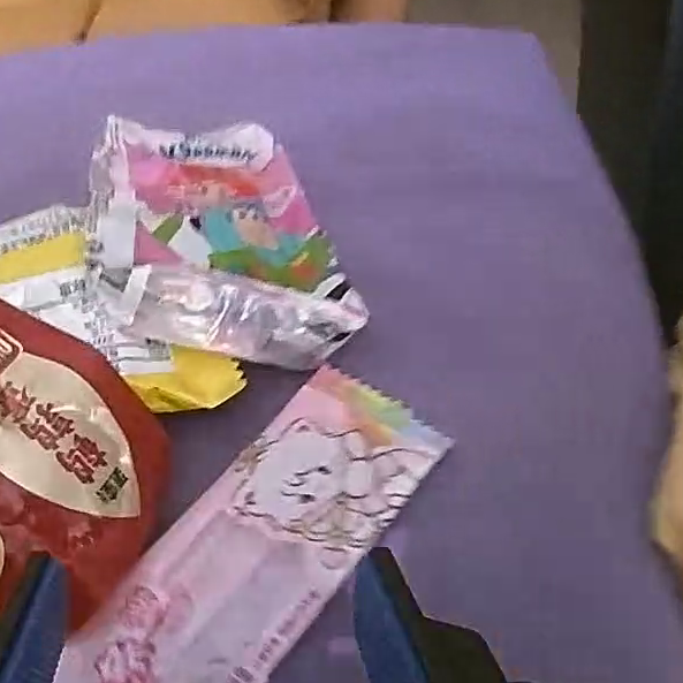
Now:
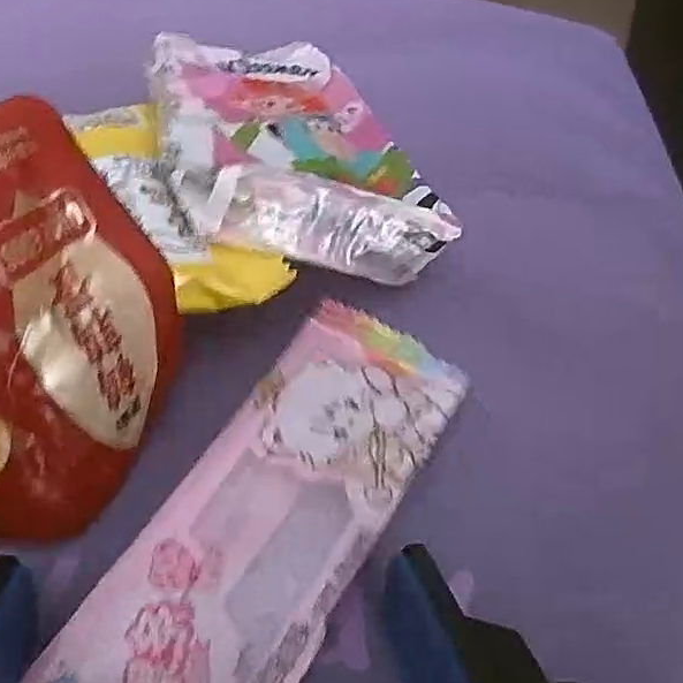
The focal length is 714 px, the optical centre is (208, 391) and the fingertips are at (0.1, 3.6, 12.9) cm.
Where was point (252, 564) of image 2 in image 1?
[214, 613]
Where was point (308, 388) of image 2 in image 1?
[283, 455]
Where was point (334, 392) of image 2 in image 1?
[308, 459]
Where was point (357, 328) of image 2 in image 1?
[344, 392]
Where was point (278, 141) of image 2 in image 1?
[198, 233]
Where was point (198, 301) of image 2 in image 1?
[158, 405]
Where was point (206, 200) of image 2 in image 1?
[119, 298]
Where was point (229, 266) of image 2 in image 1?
[184, 371]
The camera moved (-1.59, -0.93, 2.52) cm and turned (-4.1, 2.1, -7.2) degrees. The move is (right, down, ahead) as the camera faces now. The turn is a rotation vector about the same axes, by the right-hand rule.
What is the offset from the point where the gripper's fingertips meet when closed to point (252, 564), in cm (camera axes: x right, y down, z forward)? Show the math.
Same point in image 1: (214, 613)
Lens distortion: small
Without the rotation = (214, 613) rotated by (4.1, -2.1, 7.2) degrees = (164, 556)
Disparity in x = 164 - 252 = -88 px
Pixels from centre = 164 - 208 = -44 px
Depth = (focal length * move right - pixels from centre * move ahead) / disparity = (714 * (-1.59) - (-44) * 2.52) / (-88) = (-1135.26 - (-110.88)) / (-88) = -1024.38 / (-88) = 11.6 cm
Right of the camera = (x - centre x) * depth / focal length = (252 - 208) * 11.6 / 714 = 0.7 cm
Down from the camera = (y - centre y) * depth / focal length = (564 - 391) * 11.6 / 714 = 2.8 cm
Offset = (right, down, depth) - fingertips = (0.7, 2.8, 11.6) - (0.1, 3.6, 12.9) = (0.6, -0.8, -1.3) cm
Would closing now pinch that exact spot? maybe
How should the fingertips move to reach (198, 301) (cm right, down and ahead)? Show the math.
Same point in image 1: (158, 405)
Lens distortion: small
Without the rotation = (158, 405) rotated by (4.1, -2.1, 7.2) degrees = (133, 346)
Disparity in x = 133 - 198 = -65 px
Pixels from centre = 133 - 208 = -75 px
Depth = (focal length * move right - pixels from centre * move ahead) / disparity = (714 * (-1.59) - (-75) * 2.52) / (-65) = (-1135.26 - (-189)) / (-65) = -946.26 / (-65) = 14.6 cm
Right of the camera = (x - centre x) * depth / focal length = (198 - 208) * 14.6 / 714 = -0.2 cm
Down from the camera = (y - centre y) * depth / focal length = (301 - 391) * 14.6 / 714 = -1.8 cm
Offset = (right, down, depth) - fingertips = (-0.2, -1.8, 14.6) - (0.1, 3.6, 12.9) = (-0.3, -5.4, 1.7) cm
Would closing now pinch that exact spot? no
